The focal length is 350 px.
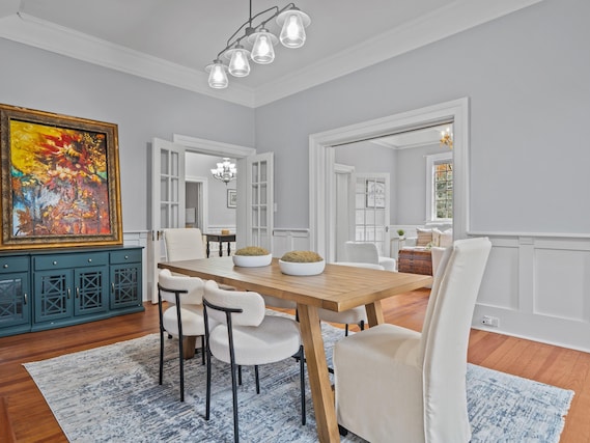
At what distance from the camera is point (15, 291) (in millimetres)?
3178

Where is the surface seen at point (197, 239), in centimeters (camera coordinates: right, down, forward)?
(-99, 18, 355)

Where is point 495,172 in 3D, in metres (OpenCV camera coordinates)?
(1.80, -0.44, 3.19)

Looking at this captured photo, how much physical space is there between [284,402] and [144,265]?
303 cm

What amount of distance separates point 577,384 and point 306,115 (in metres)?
3.94

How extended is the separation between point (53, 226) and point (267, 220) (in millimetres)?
2664

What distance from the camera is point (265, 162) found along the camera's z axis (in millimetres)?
5252

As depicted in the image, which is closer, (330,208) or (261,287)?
(261,287)

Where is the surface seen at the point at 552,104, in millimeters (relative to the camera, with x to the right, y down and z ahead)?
(2091, -953, 2884)

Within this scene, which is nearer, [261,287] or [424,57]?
[261,287]

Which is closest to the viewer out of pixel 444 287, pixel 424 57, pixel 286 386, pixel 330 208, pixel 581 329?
pixel 444 287

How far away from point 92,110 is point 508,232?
4.51 m

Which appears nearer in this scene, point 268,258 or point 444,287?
point 444,287

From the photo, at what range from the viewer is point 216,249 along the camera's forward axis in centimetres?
963

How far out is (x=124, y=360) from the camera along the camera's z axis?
2.60 metres

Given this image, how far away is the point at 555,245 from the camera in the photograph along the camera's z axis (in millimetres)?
2890

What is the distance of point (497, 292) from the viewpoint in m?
3.22

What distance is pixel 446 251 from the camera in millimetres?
1371

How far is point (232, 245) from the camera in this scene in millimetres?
10094

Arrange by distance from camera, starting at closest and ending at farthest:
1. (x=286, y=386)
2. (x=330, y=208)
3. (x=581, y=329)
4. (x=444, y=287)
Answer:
(x=444, y=287) < (x=286, y=386) < (x=581, y=329) < (x=330, y=208)

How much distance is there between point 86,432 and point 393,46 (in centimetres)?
419

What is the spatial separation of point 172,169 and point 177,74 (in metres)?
1.29

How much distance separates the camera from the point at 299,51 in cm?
423
